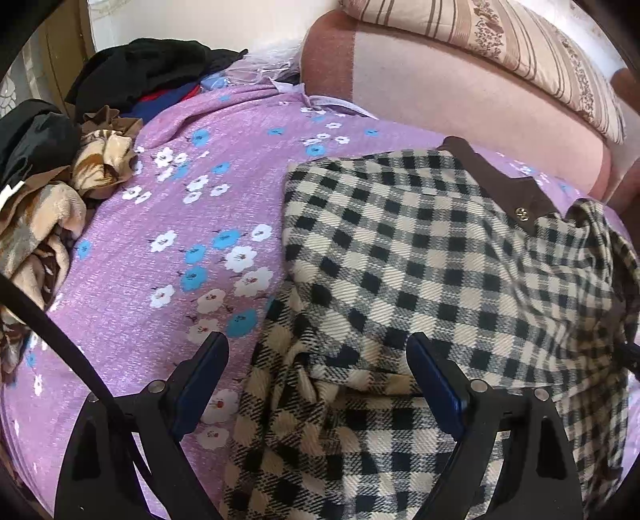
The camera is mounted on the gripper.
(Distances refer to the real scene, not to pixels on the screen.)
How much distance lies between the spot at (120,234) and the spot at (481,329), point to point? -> roughly 332 millimeters
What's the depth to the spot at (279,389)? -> roughly 121 millimeters
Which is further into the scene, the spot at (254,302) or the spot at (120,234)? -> the spot at (120,234)
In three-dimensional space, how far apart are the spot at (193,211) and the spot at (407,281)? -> roughly 200 millimeters
